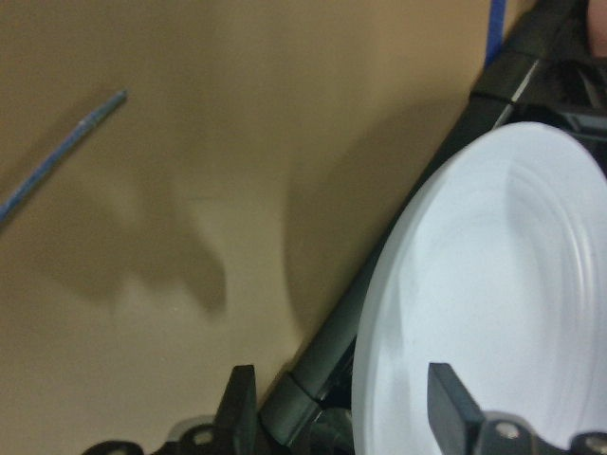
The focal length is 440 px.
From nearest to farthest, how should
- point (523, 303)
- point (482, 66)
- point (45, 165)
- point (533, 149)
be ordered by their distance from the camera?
point (45, 165)
point (533, 149)
point (482, 66)
point (523, 303)

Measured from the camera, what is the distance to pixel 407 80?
0.19 m

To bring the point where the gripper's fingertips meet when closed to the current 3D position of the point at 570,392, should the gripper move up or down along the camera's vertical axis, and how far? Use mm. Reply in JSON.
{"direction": "down", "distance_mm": 32}

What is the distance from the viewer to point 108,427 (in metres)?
0.17

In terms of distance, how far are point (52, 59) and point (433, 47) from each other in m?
0.15

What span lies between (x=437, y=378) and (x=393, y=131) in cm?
10.5

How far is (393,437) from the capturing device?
170mm

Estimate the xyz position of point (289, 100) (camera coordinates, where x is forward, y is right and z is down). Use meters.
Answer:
(0.168, -0.006, -0.050)

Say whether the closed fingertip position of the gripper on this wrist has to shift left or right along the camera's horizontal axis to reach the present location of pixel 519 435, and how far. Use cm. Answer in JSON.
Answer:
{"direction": "right", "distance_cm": 3.9}

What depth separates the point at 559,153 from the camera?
19.0 cm

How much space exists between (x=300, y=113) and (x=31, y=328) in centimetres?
12.3

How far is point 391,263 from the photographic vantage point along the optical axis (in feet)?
0.48

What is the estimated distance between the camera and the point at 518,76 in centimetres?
19.1

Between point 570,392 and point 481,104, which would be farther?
point 570,392

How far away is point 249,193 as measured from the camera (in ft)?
0.56

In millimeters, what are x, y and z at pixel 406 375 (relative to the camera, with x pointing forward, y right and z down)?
(183, 42, 61)

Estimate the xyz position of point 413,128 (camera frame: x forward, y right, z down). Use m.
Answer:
(0.197, 0.048, -0.045)

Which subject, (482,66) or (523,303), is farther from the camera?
(523,303)

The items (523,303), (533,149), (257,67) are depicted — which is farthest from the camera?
(523,303)

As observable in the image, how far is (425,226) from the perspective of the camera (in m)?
0.16

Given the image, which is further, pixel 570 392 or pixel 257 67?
pixel 570 392

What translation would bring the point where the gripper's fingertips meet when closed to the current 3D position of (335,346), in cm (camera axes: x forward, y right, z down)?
(3.5, 0.1, -0.5)

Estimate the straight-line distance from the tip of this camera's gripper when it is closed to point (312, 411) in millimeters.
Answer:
36

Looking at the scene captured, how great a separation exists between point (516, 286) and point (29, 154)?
22.1 centimetres

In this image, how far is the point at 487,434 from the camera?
0.11 m

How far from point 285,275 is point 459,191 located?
0.08 m

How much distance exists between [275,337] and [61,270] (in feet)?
0.30
